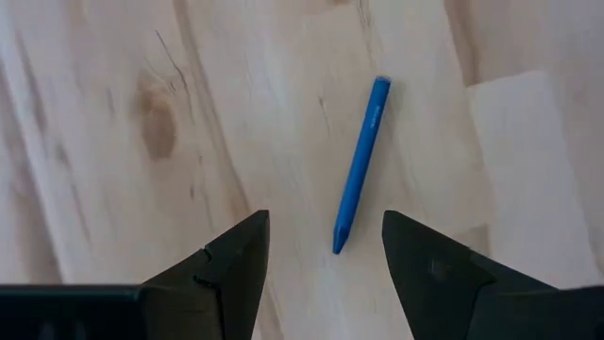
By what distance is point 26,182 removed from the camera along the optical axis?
15.4 centimetres

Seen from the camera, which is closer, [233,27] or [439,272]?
[439,272]

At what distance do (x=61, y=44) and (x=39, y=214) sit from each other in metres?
0.087

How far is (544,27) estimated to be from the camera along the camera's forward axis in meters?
0.158

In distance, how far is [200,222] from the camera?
0.508ft

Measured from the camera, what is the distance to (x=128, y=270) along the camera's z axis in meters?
0.154

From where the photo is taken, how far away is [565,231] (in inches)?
6.20

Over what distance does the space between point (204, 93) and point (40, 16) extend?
0.092 metres

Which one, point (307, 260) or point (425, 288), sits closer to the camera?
point (425, 288)

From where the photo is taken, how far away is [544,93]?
0.517 feet

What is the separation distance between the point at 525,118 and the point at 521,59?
0.031 metres

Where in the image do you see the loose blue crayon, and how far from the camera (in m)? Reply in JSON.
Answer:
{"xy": [360, 162], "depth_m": 0.151}

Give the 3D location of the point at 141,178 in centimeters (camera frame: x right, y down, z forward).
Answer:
(-8.3, 0.3, 15.5)

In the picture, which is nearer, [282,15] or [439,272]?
[439,272]

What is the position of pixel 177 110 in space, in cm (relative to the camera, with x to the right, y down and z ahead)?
(-6.4, -3.1, 15.5)

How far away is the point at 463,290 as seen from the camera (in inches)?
2.51

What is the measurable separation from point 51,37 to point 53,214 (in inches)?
3.56

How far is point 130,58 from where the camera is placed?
155mm
